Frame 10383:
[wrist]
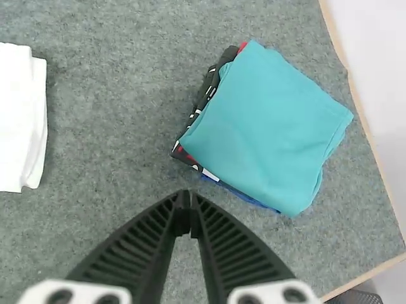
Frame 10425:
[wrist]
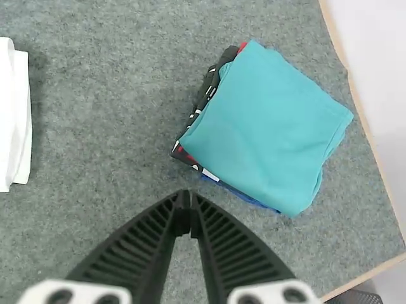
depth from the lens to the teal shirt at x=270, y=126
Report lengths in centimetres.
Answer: Around 30.6 centimetres
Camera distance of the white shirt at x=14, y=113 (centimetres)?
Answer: Around 27.2 centimetres
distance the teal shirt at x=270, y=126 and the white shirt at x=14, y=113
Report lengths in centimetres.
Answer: Around 25.3 centimetres
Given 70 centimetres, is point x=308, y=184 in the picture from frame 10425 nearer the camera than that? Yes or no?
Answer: Yes
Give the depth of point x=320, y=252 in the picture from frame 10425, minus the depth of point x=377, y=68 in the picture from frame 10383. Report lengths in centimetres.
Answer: -7.0 centimetres
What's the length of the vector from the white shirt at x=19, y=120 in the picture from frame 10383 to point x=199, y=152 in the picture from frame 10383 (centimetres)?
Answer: Around 17.7 centimetres
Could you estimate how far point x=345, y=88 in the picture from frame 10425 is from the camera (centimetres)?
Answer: Around 47.1 centimetres
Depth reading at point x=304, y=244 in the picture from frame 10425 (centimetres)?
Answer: Around 37.6 centimetres
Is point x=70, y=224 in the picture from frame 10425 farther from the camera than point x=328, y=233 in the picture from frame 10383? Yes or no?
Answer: No
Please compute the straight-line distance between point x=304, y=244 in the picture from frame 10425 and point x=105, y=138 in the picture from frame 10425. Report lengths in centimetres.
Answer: Around 28.1 centimetres
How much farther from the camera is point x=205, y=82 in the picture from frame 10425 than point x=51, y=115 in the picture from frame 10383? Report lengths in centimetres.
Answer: 5.6 centimetres
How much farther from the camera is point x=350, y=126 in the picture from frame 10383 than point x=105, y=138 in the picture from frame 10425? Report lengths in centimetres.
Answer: 14.6 centimetres
